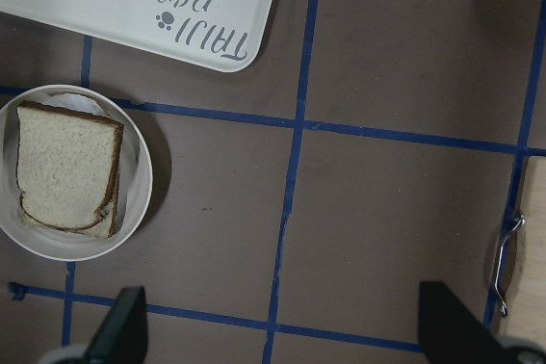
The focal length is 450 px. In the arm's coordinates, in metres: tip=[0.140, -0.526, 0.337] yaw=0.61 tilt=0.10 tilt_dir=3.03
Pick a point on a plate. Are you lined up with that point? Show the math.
Plate: pixel (50, 244)
Where the gripper would land: (282, 171)
Error right in the image ≈ -0.268 m
Error up in the image ≈ -0.080 m
Image right, in the arm's axes = (cos(yaw), sin(yaw)) = (cos(0.61), sin(0.61)) = (0.820, 0.573)
Image up, in the arm's axes = (-sin(yaw), cos(yaw)) = (-0.573, 0.820)
Move = error right × image right + error up × image up = -0.268 × (0.820, 0.573) + (-0.080) × (-0.573, 0.820) = (-0.174, -0.219) m
Goal = tip + move = (0.140, -0.526) + (-0.174, -0.219) = (-0.034, -0.745) m
Distance to move = √((-0.174)² + (-0.219)²) = 0.280 m
Lined up (within 0.02 m)? 0.280 ≥ 0.02, so no
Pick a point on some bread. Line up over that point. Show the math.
Bread: pixel (69, 147)
Where the gripper would land: (282, 171)
Error right in the image ≈ -0.224 m
Error up in the image ≈ 0.034 m
Image right, in the arm's axes = (cos(yaw), sin(yaw)) = (cos(0.61), sin(0.61)) = (0.820, 0.573)
Image up, in the arm's axes = (-sin(yaw), cos(yaw)) = (-0.573, 0.820)
Move = error right × image right + error up × image up = -0.224 × (0.820, 0.573) + 0.034 × (-0.573, 0.820) = (-0.203, -0.100) m
Goal = tip + move = (0.140, -0.526) + (-0.203, -0.100) = (-0.063, -0.626) m
Distance to move = √((-0.203)² + (-0.100)²) = 0.226 m
Lined up already (within 0.02 m)? 0.226 ≥ 0.02, so no
